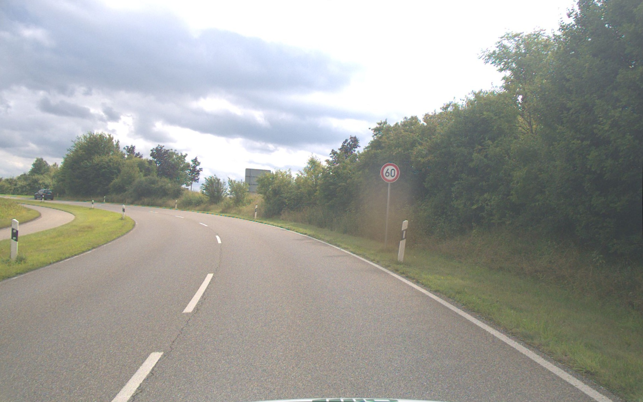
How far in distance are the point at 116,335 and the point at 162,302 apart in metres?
2.03

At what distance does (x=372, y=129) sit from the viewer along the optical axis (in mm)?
25080

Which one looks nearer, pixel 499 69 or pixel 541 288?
pixel 541 288

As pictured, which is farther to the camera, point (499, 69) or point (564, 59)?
point (499, 69)

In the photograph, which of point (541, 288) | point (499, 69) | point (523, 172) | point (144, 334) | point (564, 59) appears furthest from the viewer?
point (499, 69)

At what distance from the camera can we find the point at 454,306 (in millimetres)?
7827

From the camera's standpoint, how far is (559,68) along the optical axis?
40.3ft

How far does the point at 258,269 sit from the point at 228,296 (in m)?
3.42

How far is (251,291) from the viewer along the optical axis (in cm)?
898

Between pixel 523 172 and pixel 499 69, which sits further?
pixel 499 69

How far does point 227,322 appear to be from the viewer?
22.3ft

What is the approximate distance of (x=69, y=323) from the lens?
6.77 meters

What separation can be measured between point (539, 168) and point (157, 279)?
941 cm

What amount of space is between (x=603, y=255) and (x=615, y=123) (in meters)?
3.10

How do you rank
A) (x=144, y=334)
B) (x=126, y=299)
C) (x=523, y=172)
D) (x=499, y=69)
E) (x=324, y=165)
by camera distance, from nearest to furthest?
(x=144, y=334)
(x=126, y=299)
(x=523, y=172)
(x=499, y=69)
(x=324, y=165)

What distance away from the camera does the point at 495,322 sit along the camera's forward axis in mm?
6753

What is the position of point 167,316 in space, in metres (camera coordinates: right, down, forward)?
(-2.13, 1.51, 7.23)

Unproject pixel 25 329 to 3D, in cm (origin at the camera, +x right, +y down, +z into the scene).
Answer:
(-355, 148, 639)

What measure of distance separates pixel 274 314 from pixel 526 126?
1208 cm

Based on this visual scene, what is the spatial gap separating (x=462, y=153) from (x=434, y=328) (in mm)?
11798

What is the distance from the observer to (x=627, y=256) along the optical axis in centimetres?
1106

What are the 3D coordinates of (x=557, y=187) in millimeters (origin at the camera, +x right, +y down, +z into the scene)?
(5137, -218, 12035)

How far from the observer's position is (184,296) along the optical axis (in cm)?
873
